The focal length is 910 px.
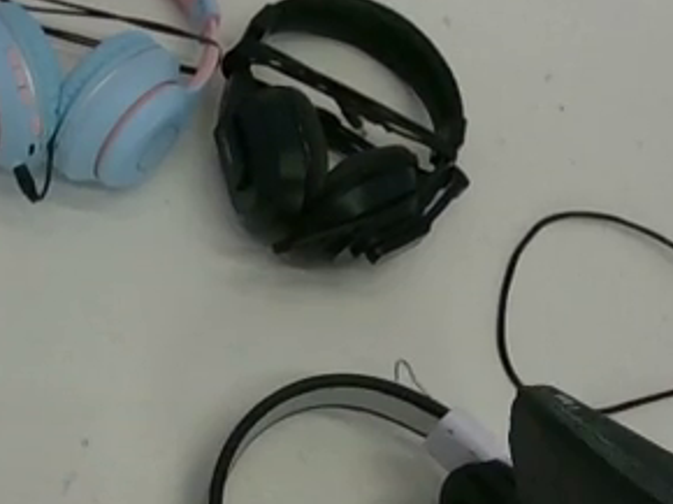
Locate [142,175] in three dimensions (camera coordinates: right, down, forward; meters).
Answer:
(-0.107, -0.042, 0.499)

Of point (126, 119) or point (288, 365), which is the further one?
point (288, 365)

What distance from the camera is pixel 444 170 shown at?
56.3cm

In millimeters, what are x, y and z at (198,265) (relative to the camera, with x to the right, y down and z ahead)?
(-80, 8, 522)

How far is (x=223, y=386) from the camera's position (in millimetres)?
497

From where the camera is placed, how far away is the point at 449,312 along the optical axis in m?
0.572

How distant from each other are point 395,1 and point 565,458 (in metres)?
0.586

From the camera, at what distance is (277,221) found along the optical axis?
49.9cm

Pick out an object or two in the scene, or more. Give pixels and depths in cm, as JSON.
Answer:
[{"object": "headphones", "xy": [240, 433], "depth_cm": 47.4}]

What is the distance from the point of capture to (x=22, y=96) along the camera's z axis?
0.448 metres

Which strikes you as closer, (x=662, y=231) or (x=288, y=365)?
(x=288, y=365)

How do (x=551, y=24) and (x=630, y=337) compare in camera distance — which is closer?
(x=630, y=337)

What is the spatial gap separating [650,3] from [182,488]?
0.565 meters

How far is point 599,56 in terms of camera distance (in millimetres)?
726

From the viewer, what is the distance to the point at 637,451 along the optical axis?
11.0cm

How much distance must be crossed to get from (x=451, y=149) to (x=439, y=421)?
17.4 centimetres

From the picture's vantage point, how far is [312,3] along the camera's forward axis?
59.8 cm

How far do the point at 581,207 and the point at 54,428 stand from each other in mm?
391
